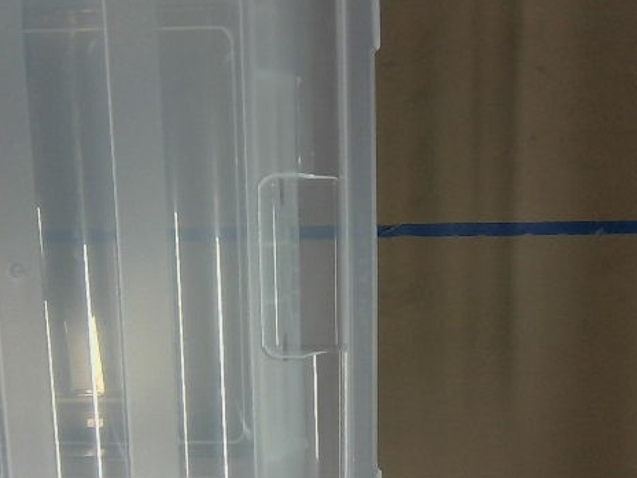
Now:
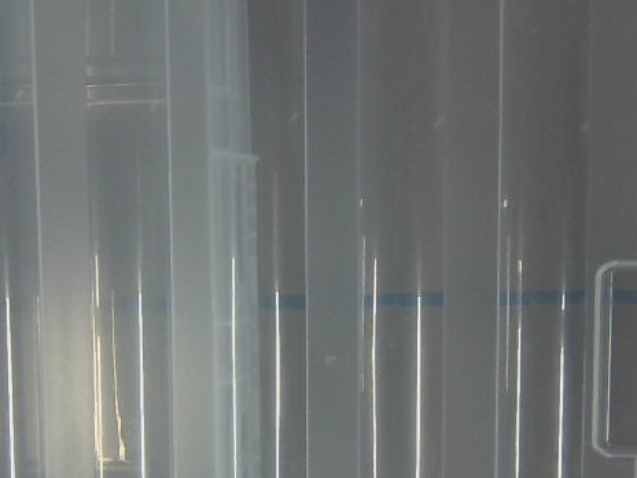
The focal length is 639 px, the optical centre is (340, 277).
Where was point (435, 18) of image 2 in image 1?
out of view
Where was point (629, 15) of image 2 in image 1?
out of view
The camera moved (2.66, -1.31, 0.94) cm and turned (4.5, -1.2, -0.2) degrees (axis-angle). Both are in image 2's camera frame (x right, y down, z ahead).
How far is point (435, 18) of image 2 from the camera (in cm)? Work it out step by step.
Match in image 1: out of view, so can't triangulate
Depth by eye ≈ 45.2 cm
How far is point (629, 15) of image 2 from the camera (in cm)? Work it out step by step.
Match in image 1: out of view, so can't triangulate
Depth by eye ≈ 44.8 cm
